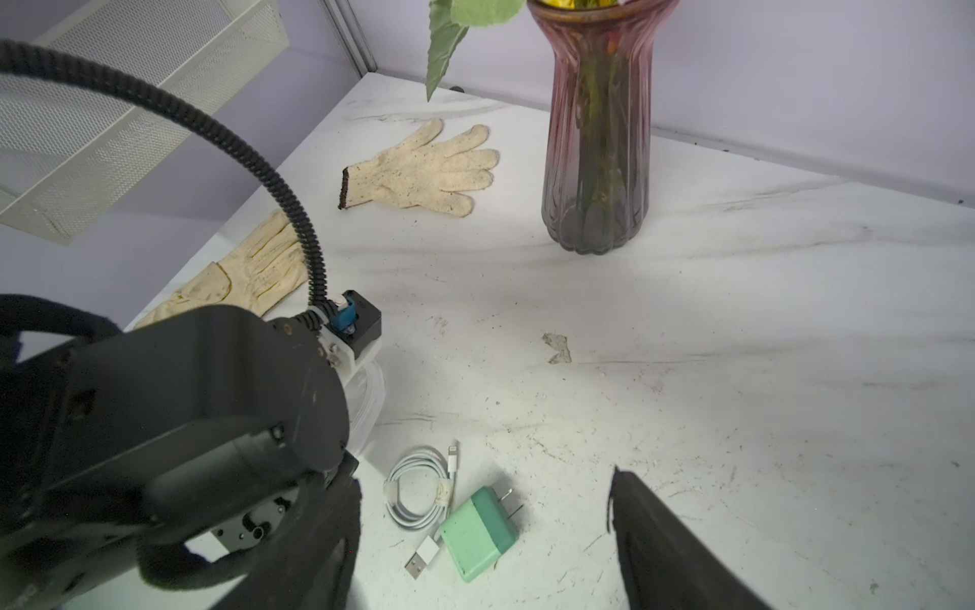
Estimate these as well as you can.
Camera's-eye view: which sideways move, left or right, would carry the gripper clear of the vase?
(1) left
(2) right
1
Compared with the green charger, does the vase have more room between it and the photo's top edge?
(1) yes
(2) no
2
